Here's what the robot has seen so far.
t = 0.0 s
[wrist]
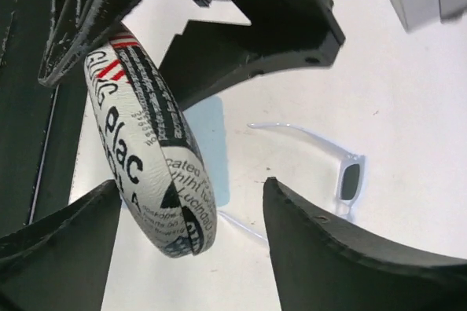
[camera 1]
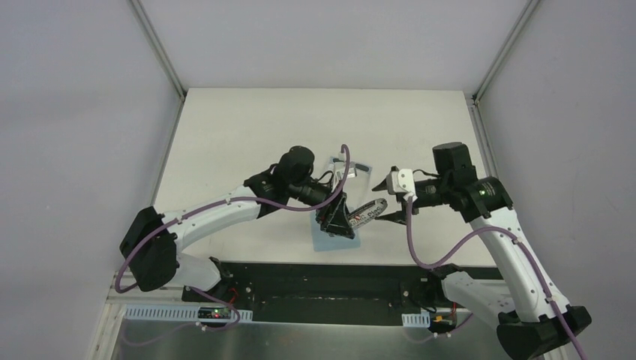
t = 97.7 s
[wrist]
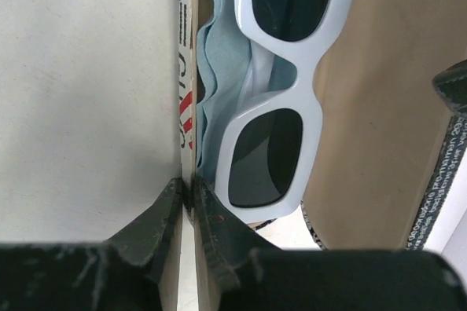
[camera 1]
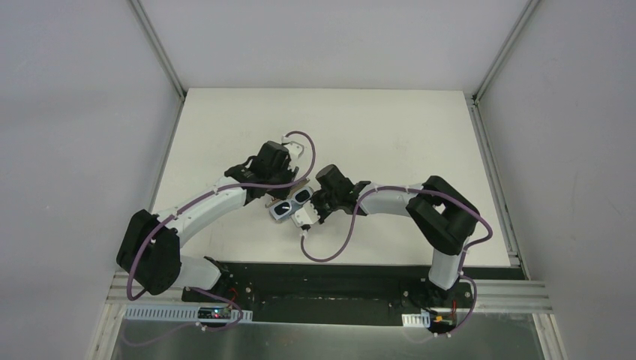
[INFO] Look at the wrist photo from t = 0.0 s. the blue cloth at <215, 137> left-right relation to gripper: right
